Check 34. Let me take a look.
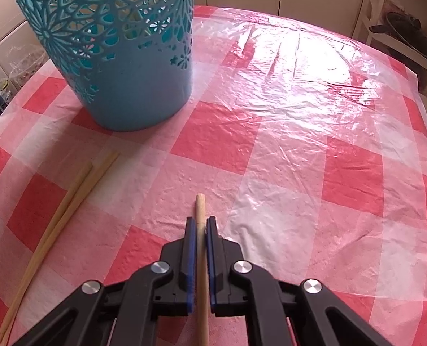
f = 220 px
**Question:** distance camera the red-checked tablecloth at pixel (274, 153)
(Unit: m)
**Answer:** about 0.154 m

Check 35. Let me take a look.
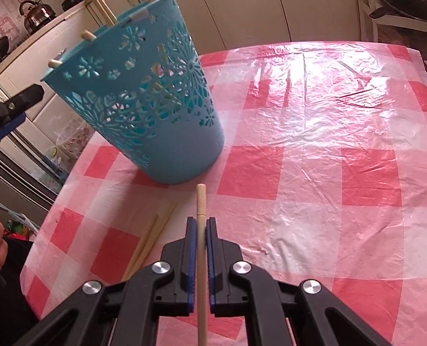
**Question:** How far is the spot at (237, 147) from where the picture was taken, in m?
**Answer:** about 0.225 m

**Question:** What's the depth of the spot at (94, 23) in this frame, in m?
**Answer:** about 1.059 m

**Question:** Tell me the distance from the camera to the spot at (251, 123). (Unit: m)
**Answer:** about 0.236 m

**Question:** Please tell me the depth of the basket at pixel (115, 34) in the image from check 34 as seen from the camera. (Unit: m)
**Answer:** about 0.091 m

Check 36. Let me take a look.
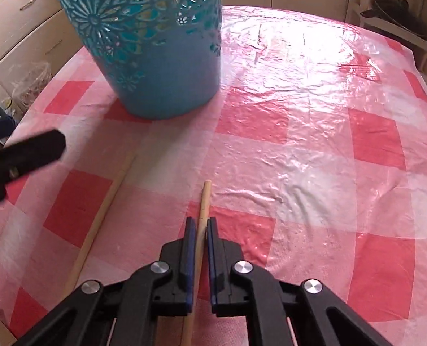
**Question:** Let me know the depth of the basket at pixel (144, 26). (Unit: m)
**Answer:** about 0.102 m

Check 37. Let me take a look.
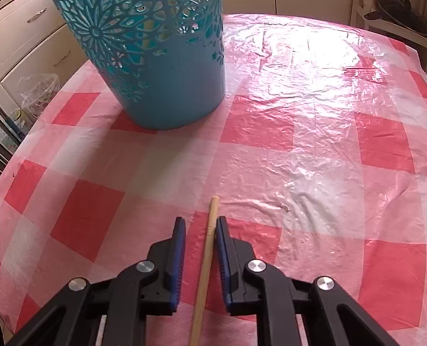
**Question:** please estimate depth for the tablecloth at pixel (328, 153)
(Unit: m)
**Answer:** about 0.147 m

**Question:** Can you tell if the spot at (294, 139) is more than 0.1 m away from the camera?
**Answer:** yep

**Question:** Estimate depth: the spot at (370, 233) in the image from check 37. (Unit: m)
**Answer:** about 0.110 m

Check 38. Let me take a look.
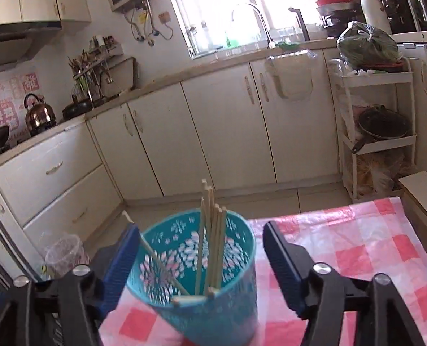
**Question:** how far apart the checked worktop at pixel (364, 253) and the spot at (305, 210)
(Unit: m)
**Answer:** about 0.817 m

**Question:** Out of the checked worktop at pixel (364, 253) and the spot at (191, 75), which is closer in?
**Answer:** the checked worktop at pixel (364, 253)

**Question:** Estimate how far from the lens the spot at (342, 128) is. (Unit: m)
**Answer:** about 0.953 m

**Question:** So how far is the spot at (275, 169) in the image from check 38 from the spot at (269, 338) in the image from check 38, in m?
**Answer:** about 1.036 m

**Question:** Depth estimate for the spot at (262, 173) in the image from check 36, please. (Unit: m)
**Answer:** about 0.146 m

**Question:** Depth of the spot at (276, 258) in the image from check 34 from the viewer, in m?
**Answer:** about 0.119 m

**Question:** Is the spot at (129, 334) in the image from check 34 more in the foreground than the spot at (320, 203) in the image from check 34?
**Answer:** yep

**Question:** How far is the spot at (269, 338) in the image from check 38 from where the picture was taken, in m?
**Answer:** about 0.220 m

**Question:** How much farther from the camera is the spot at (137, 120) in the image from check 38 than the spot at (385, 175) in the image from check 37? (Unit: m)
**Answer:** 1.119 m

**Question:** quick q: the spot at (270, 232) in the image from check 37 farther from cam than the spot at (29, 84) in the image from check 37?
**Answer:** nope

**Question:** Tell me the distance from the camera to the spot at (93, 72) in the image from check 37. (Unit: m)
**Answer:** about 0.267 m

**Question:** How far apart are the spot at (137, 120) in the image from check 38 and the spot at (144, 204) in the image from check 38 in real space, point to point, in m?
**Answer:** about 0.638 m

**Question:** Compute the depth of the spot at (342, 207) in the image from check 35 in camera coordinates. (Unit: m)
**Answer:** about 0.151 m

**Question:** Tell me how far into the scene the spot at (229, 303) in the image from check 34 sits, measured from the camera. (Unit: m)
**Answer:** about 0.066 m

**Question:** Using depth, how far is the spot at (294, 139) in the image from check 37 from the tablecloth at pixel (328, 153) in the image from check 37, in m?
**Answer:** about 0.028 m

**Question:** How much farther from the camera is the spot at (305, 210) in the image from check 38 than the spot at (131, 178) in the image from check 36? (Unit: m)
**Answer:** 0.905 m

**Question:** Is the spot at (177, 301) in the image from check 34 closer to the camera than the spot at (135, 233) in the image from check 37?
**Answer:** yep

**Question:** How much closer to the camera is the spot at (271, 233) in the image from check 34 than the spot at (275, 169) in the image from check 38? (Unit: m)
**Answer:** 1.066 m

